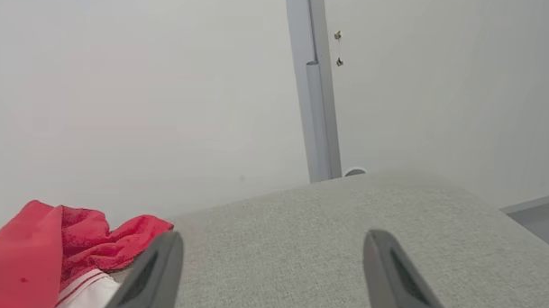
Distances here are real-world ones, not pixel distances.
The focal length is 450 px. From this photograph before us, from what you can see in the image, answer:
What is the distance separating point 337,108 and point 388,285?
0.62 meters

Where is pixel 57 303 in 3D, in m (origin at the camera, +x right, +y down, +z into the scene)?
(-0.177, 0.122, 0.352)

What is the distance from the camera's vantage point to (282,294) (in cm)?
33.0

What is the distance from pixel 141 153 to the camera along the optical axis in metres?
0.60

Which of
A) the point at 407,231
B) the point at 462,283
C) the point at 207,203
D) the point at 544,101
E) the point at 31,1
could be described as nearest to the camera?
the point at 462,283

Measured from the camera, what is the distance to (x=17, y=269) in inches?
12.92

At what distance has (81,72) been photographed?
21.40 inches

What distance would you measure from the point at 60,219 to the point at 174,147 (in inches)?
8.95

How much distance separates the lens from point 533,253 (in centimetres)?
34.0

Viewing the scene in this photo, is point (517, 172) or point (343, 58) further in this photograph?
point (517, 172)

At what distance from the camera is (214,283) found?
0.35 meters

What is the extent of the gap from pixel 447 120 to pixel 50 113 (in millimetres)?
607

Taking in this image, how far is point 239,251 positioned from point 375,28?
16.85 inches

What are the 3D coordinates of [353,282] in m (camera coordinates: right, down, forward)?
(0.059, 0.096, 0.332)

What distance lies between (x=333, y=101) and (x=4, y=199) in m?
0.48

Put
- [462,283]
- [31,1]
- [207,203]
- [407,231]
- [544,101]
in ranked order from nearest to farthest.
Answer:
1. [462,283]
2. [407,231]
3. [31,1]
4. [207,203]
5. [544,101]

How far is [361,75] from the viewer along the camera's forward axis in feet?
2.25

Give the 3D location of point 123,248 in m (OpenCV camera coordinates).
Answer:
(-0.139, 0.086, 0.400)

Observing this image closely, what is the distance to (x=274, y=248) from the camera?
384 mm

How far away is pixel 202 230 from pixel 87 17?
11.63 inches

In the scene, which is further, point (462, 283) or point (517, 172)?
point (517, 172)

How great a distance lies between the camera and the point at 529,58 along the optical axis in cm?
75.3

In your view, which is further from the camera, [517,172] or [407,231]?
[517,172]
